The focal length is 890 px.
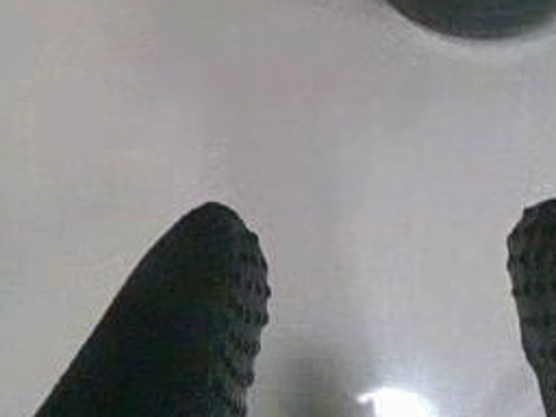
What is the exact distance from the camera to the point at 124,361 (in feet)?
0.236

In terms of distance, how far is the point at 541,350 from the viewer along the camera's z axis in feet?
0.310

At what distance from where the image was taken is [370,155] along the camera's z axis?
67.1cm

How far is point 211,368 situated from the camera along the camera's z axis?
74 millimetres

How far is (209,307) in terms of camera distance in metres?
0.079

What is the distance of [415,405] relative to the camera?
0.616 metres

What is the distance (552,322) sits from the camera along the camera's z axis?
90 millimetres

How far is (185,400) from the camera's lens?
70 millimetres

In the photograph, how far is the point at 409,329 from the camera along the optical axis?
63.1 centimetres
